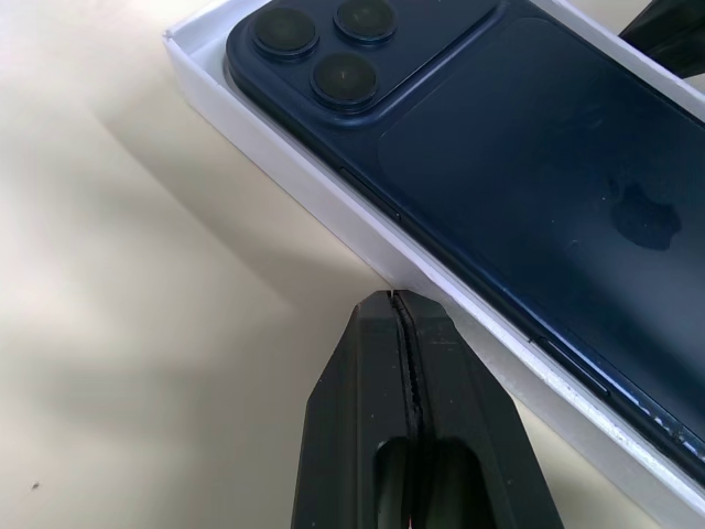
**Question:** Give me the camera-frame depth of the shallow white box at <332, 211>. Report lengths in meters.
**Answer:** 0.099m

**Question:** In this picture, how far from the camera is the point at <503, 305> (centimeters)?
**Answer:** 8.5cm

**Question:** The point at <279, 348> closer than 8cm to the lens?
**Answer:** no

